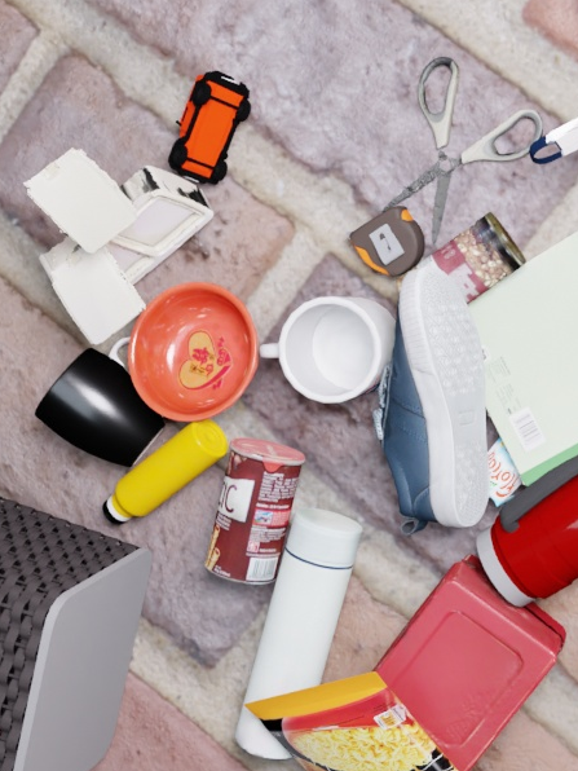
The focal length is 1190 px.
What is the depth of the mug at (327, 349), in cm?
106.4
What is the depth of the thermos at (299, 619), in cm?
110.6
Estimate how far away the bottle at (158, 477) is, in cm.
112.3
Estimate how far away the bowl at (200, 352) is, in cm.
110.6
